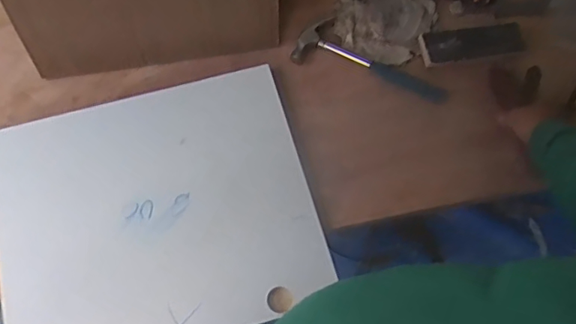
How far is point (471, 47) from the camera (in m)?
0.854
